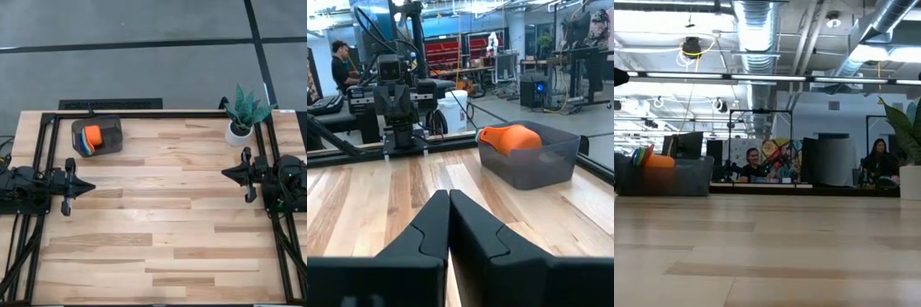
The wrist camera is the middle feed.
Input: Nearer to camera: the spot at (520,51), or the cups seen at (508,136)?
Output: the cups seen at (508,136)
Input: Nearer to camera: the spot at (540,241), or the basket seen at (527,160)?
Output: the spot at (540,241)
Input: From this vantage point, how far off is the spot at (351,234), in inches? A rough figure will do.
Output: 17 inches
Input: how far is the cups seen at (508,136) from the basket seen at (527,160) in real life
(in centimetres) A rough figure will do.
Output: 9 centimetres
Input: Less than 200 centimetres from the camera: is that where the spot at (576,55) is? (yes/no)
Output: no
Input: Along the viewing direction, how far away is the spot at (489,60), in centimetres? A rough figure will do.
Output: 518 centimetres
